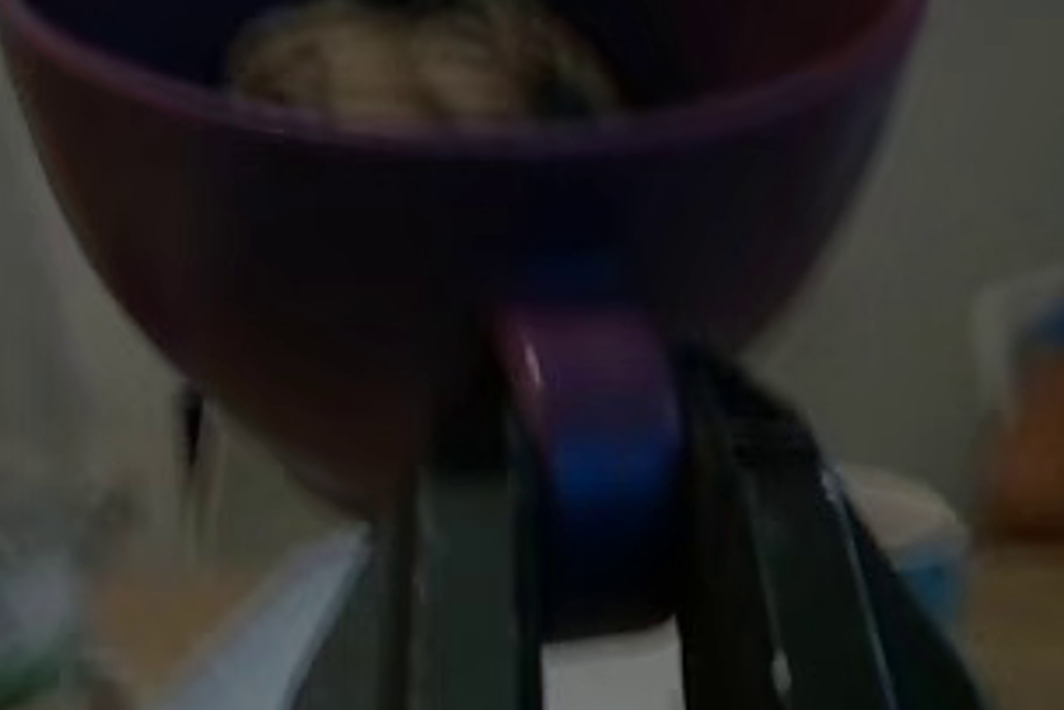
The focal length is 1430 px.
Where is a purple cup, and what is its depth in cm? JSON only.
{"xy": [442, 285], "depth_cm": 11.3}
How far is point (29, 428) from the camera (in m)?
0.396
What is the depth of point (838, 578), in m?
0.078
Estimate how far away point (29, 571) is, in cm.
39.6
